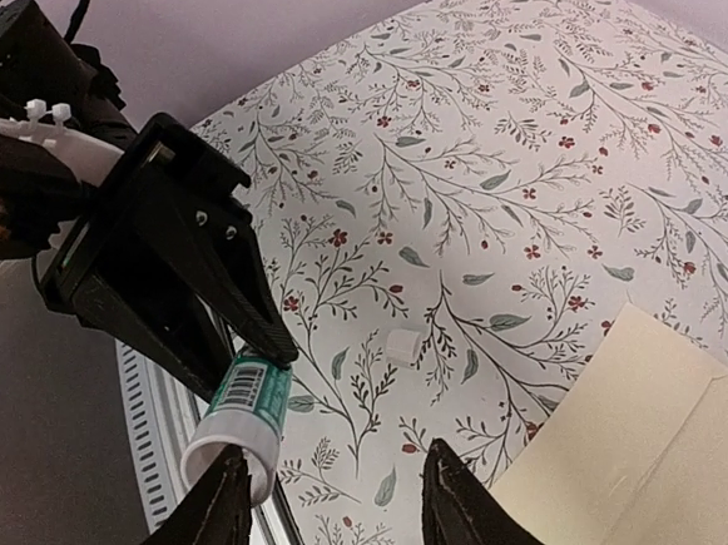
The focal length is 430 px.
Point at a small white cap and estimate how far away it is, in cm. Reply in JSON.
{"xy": [404, 341], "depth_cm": 30.5}
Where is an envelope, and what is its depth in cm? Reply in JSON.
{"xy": [625, 466], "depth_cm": 21.0}
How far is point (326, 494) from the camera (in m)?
0.276
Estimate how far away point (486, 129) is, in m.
0.420
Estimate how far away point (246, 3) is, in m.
0.581
